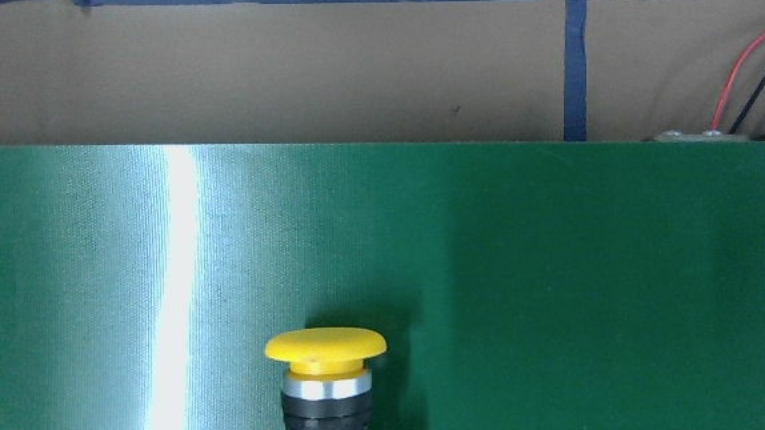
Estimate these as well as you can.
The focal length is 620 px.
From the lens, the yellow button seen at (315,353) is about 0.201 metres away.
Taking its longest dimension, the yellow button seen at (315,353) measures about 0.038 metres.
